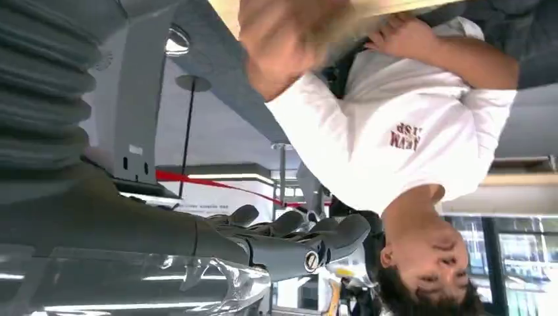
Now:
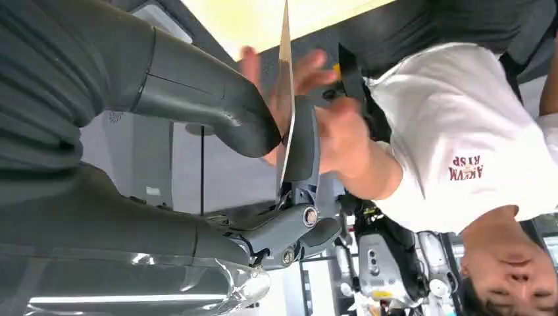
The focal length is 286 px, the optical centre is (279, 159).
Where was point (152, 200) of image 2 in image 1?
[135, 161]
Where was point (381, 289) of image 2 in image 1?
[345, 268]
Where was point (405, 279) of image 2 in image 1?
[367, 262]
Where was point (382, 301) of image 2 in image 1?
[344, 278]
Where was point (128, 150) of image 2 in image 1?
[113, 104]
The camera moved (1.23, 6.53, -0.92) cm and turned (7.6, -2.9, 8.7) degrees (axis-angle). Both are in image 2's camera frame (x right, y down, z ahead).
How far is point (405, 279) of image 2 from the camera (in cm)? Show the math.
Same point in image 1: (367, 262)
Lens distortion: small
Without the rotation = (367, 262) rotated by (-7.6, 2.9, -8.7) degrees = (407, 292)
Disparity in y = 292 − 279 = 13 px
Pixels from centre = 292 − 159 = 133 px
Depth = (focal length × move down − pixels from centre × move ahead) / disparity = (286 × 6.53 − 133 × (-0.92)) / 13 = (1867.58 − (-122.36)) / 13 = 1989.94 / 13 = 153.1 cm
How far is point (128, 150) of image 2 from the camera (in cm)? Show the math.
Same point in image 1: (113, 104)
Lens distortion: small
Without the rotation = (113, 104) rotated by (-7.6, 2.9, -8.7) degrees = (130, 167)
Disparity in y = 167 − 150 = 17 px
Pixels from centre = 167 − 159 = 8 px
Depth = (focal length × move down − pixels from centre × move ahead) / disparity = (286 × 6.53 − 8 × (-0.92)) / 17 = (1867.58 − (-7.36)) / 17 = 1874.94 / 17 = 110.3 cm
